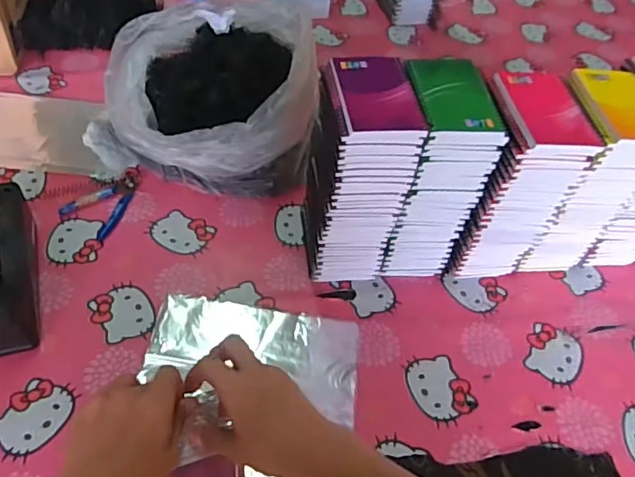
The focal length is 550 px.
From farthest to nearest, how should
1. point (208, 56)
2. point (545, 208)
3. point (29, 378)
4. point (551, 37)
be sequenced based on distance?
point (551, 37) > point (208, 56) > point (545, 208) > point (29, 378)

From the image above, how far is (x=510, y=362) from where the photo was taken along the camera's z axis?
72.8 centimetres

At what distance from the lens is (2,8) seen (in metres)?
0.910

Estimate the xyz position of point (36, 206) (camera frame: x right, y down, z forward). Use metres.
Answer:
(-0.411, -0.046, 0.777)

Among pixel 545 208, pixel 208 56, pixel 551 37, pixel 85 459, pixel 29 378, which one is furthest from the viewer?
pixel 551 37

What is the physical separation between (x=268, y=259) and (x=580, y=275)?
1.519ft

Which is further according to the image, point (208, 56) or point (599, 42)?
point (599, 42)

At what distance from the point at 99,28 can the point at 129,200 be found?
43.5 cm

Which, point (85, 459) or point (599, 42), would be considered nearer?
point (85, 459)

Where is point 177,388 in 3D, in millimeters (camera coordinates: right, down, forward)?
(-116, 124, 450)

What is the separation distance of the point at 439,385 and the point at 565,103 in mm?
369

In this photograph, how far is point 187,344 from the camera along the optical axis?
680 millimetres

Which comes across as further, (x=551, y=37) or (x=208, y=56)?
(x=551, y=37)

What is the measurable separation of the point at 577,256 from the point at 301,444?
0.570 metres

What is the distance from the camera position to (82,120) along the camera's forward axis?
895 millimetres

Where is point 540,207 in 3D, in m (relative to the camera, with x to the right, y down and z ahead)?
(0.273, -0.038, 0.687)

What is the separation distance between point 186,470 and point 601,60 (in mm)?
1189

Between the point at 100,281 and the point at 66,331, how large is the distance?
0.081m

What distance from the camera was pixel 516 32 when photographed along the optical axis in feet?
4.230

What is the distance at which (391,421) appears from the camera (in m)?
0.651

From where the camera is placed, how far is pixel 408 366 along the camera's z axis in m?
0.702

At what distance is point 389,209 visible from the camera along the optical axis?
66.1 centimetres

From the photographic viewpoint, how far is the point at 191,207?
0.816m
